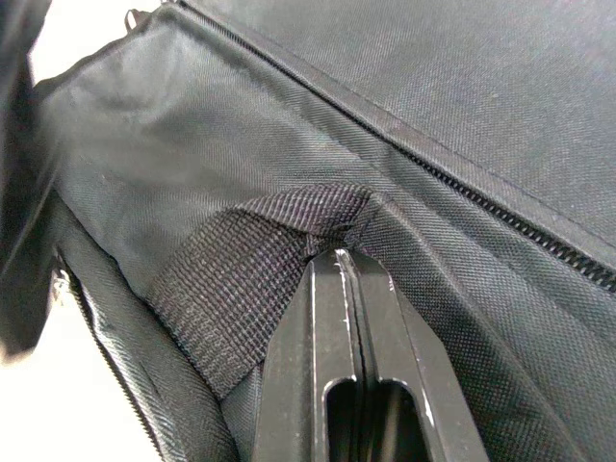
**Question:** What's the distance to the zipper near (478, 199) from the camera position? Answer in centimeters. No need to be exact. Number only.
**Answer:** 9

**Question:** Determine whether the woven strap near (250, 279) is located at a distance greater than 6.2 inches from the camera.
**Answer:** no

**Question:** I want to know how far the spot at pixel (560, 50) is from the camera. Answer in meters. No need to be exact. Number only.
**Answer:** 0.12

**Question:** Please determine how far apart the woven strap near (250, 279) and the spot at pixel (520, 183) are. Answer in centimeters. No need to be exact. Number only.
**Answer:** 7

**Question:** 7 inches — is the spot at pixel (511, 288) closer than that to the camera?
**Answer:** yes

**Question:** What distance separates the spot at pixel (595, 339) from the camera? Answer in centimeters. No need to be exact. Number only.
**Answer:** 8

